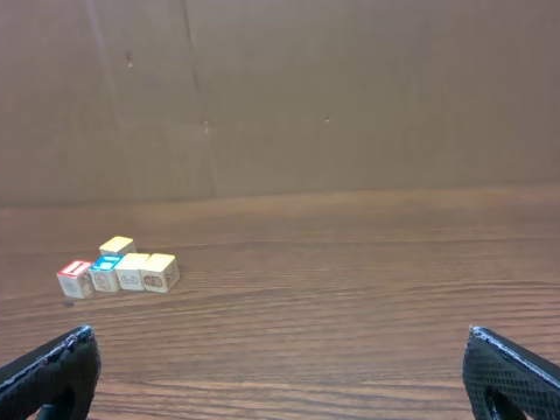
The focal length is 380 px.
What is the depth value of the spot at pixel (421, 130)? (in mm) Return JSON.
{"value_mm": 572}
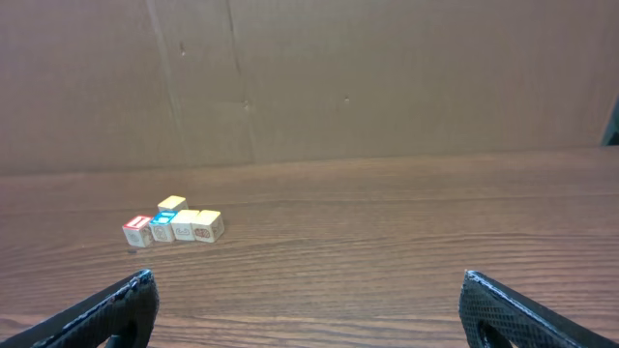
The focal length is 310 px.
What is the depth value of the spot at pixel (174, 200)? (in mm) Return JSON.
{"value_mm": 474}
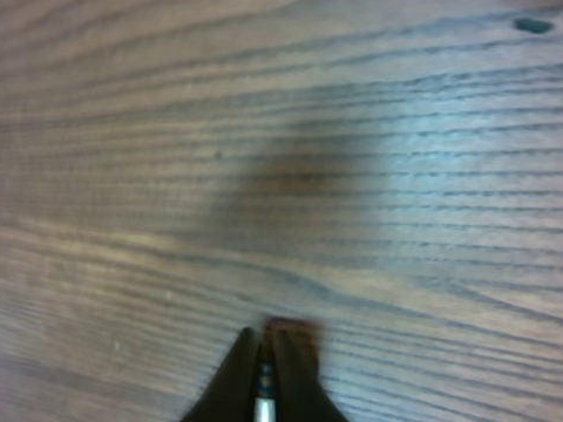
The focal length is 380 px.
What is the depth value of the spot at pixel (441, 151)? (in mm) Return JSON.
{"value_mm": 150}
